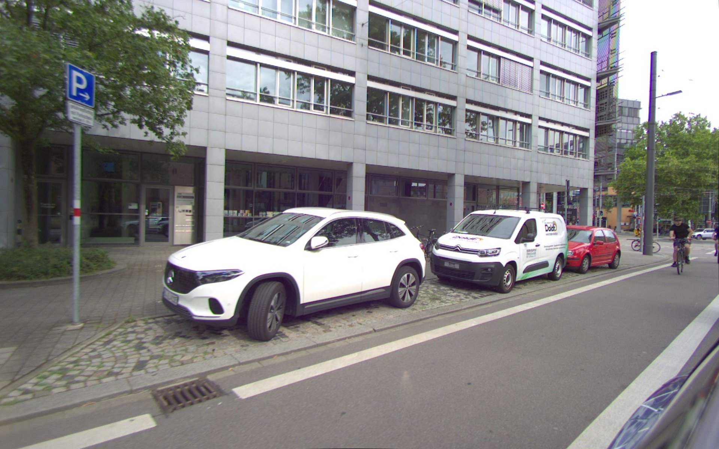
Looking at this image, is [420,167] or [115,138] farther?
[420,167]

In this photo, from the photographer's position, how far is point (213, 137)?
13488mm

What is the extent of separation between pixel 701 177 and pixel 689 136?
717 centimetres

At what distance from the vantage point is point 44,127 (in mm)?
9709

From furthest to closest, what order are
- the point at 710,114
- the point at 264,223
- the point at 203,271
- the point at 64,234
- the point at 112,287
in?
the point at 710,114
the point at 64,234
the point at 112,287
the point at 264,223
the point at 203,271

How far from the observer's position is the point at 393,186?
30.0 meters

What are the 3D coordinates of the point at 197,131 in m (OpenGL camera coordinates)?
(-5.58, 3.03, -13.23)

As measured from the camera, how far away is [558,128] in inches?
921

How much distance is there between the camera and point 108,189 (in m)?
20.5

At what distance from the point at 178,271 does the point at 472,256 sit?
5.80 meters

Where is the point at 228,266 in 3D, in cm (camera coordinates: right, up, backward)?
(-148, -53, -435)

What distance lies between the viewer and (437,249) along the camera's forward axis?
8.66 metres

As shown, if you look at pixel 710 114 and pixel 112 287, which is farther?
pixel 710 114

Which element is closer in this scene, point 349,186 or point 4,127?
point 4,127

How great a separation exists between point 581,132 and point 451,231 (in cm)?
2044

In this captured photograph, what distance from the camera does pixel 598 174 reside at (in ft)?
84.6

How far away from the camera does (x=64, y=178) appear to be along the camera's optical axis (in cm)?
1348

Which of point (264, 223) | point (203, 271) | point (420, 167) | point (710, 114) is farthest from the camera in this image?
point (710, 114)

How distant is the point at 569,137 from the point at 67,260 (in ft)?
97.3

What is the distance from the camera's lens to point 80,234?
1436cm

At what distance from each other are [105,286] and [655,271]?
15298 mm

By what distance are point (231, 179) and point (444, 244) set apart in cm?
2098

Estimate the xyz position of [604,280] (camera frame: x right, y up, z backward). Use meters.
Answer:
(6.72, -1.54, -9.99)
